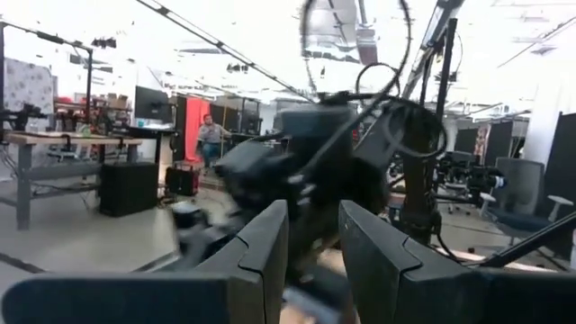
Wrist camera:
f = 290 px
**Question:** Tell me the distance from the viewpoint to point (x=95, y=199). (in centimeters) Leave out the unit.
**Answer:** 355

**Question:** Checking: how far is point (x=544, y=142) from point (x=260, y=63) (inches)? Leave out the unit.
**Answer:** 180

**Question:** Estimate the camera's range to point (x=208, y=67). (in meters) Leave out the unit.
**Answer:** 5.27

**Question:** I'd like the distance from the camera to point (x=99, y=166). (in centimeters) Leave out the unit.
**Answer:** 342

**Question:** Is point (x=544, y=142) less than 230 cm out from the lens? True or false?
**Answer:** False.

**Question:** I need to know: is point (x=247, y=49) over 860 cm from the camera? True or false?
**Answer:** False.

